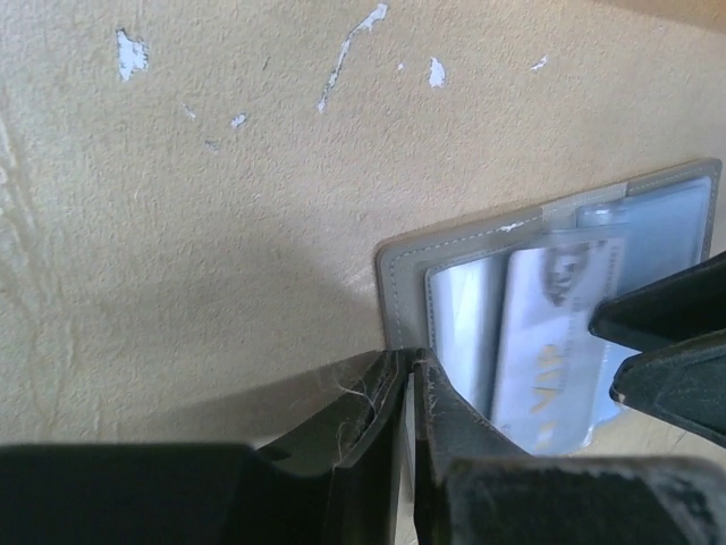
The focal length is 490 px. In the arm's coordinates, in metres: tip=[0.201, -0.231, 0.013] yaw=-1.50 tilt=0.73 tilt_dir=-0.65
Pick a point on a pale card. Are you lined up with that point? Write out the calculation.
Pale card: pixel (551, 329)
Spot straight below the gripper: (400, 352)
Offset right in the image ≈ 0.058 m
Offset up in the image ≈ -0.002 m
Image right, in the arm's axes = (cos(yaw), sin(yaw)) = (cos(-1.50), sin(-1.50)) = (0.071, -0.997)
Image up, in the arm's axes = (-sin(yaw), cos(yaw)) = (0.997, 0.071)
Move = offset right · image right + offset up · image up = 0.058 · (0.071, -0.997) + (-0.002) · (0.997, 0.071) = (0.002, -0.058) m
Target = tip + move = (0.201, -0.231) + (0.002, -0.058) = (0.203, -0.289) m
Length of the move = √(0.002² + (-0.058)²) = 0.058 m
Lined up (within 0.02 m)? 0.058 ≥ 0.02, so no
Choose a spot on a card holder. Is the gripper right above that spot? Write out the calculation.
Card holder: pixel (672, 221)
Spot straight below the gripper: (400, 352)
Offset right in the image ≈ 0.123 m
Offset up in the image ≈ 0.031 m
Image right, in the arm's axes = (cos(yaw), sin(yaw)) = (cos(-1.50), sin(-1.50)) = (0.071, -0.997)
Image up, in the arm's axes = (-sin(yaw), cos(yaw)) = (0.997, 0.071)
Move = offset right · image right + offset up · image up = 0.123 · (0.071, -0.997) + 0.031 · (0.997, 0.071) = (0.040, -0.120) m
Target = tip + move = (0.201, -0.231) + (0.040, -0.120) = (0.241, -0.351) m
Length of the move = √(0.040² + (-0.120)²) = 0.126 m
Lined up (within 0.02 m)? 0.126 ≥ 0.02, so no
